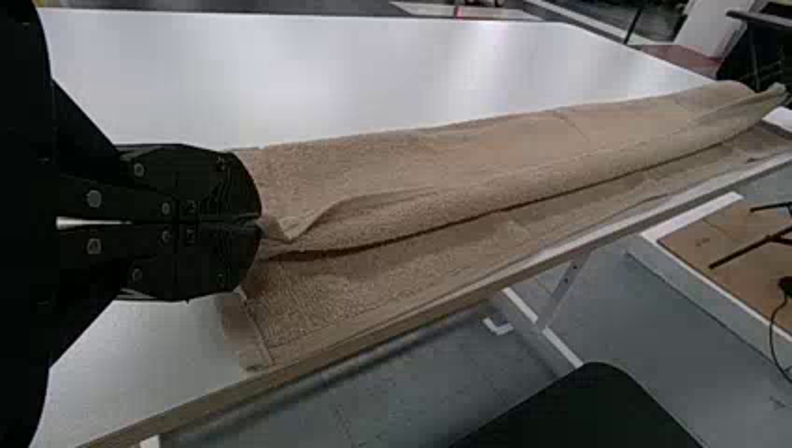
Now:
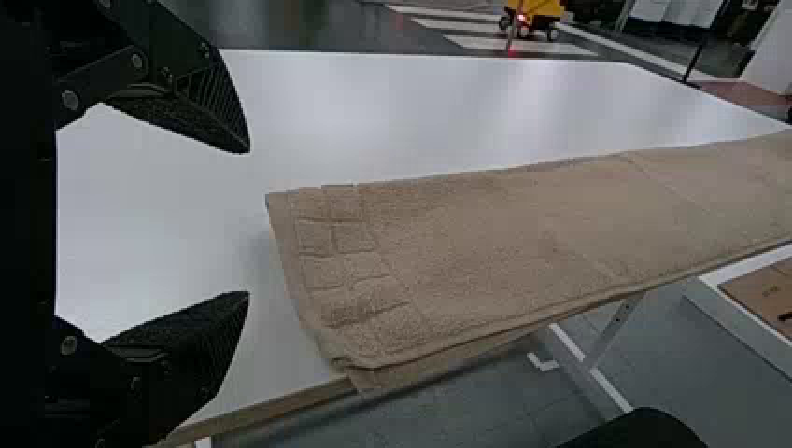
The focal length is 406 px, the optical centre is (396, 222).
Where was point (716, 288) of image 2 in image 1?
[655, 243]
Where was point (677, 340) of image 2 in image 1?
[622, 294]
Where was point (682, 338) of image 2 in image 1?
[627, 292]
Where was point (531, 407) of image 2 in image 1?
[488, 371]
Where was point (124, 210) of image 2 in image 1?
out of view
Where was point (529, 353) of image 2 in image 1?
[485, 318]
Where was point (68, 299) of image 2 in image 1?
out of view
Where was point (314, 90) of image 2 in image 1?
[231, 54]
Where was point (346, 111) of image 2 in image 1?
[267, 76]
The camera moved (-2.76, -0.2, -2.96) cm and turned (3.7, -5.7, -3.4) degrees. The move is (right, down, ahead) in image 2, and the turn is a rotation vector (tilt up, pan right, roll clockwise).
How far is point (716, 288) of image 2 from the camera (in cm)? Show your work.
Match in image 1: (655, 243)
Lens distortion: small
Without the rotation = (655, 243) rotated by (-3.7, 5.7, 3.4) degrees = (715, 290)
Shift in y = 290 − 288 = 2 px, too small to triangulate
Estimated depth ≈ 143.6 cm
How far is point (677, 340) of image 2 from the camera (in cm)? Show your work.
Match in image 1: (622, 294)
Lens distortion: small
Without the rotation = (622, 294) rotated by (-3.7, 5.7, 3.4) degrees = (676, 343)
Shift in y = 343 − 340 = 3 px, too small to triangulate
Estimated depth ≈ 133.8 cm
